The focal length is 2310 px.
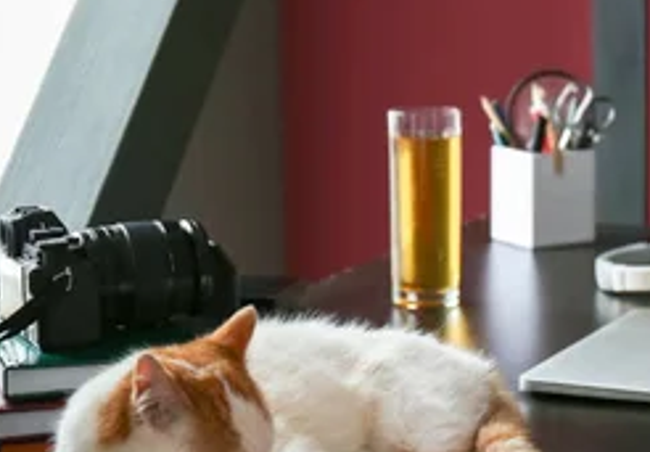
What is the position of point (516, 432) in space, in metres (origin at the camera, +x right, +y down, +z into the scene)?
(0.13, 0.14, 1.56)

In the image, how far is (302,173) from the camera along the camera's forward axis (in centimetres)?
412

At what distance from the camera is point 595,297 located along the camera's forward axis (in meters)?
2.29

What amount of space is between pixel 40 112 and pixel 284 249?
233 cm

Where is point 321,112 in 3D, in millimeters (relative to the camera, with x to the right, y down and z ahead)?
(-7, -201, 4084)

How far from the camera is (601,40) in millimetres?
3500

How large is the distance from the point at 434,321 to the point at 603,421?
1.43 ft

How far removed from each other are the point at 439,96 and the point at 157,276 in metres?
2.39

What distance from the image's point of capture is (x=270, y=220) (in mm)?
4112

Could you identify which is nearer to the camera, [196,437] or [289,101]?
[196,437]

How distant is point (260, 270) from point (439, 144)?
6.32 feet

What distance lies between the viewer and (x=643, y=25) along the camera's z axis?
3464 mm

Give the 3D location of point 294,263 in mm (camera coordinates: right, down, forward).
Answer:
(-54, 66, 4150)

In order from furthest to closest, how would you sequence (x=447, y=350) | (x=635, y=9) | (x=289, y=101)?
(x=289, y=101), (x=635, y=9), (x=447, y=350)

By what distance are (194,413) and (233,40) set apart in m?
2.57

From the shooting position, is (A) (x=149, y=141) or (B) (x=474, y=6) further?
(B) (x=474, y=6)

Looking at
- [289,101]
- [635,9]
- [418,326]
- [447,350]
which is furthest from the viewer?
[289,101]

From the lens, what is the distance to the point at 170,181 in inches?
70.7

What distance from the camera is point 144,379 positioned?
4.54ft

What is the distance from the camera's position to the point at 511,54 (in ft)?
12.9

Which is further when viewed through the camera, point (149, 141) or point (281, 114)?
point (281, 114)

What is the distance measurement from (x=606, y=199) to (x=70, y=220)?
6.27 feet

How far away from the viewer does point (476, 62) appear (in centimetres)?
396
